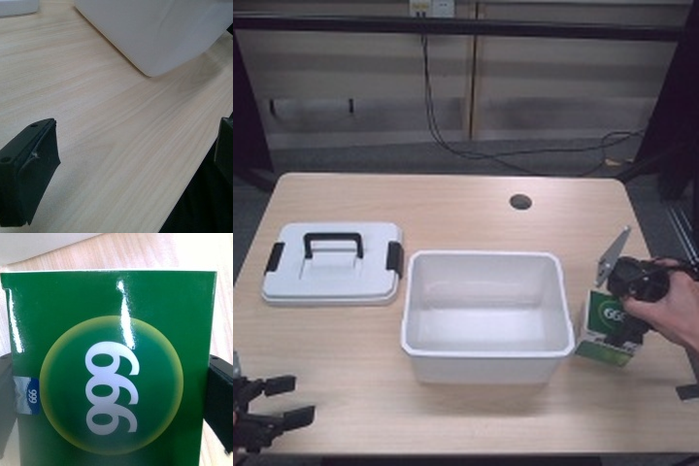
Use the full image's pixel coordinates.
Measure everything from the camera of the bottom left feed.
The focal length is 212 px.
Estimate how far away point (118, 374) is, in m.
0.08
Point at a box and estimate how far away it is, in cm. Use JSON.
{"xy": [111, 330], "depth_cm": 7.4}
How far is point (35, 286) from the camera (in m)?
0.07
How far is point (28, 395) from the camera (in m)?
0.08
